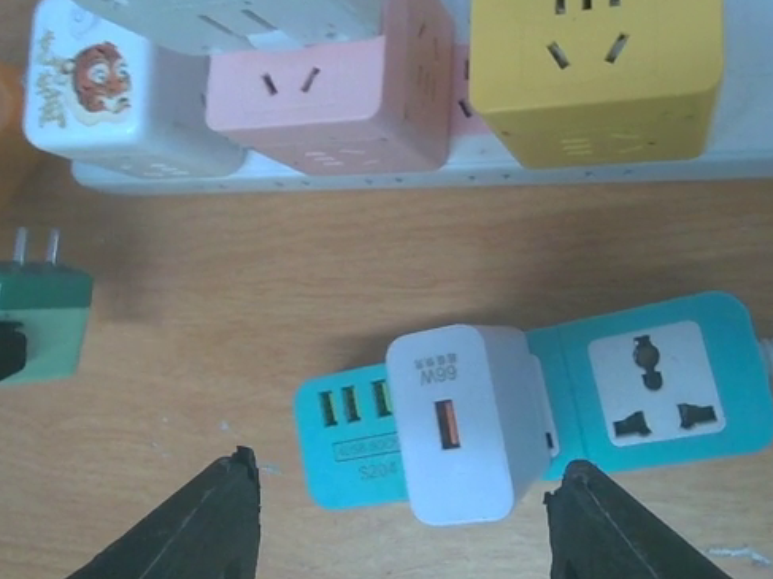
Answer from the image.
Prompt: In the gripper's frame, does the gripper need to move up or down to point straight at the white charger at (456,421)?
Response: Down.

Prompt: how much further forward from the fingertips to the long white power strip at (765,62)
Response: 0.125 meters.

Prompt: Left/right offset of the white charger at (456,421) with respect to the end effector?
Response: Right: 0.013 meters.

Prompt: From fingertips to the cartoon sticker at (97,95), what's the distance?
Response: 0.177 meters.

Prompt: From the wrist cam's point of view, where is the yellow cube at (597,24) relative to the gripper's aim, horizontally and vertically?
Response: Right: 0.045 meters, up: 0.061 meters.

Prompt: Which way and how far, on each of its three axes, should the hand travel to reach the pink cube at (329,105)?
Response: Left: 0.022 meters, up: 0.038 meters, forward: 0.105 meters.

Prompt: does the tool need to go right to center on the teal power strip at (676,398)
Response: Yep.

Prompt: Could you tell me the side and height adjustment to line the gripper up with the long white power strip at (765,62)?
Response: Right: 0.108 meters, up: 0.048 meters.

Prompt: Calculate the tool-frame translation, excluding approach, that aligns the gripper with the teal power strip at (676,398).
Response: Right: 0.082 meters, down: 0.044 meters.

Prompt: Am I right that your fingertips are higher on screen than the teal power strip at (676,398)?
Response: Nope.

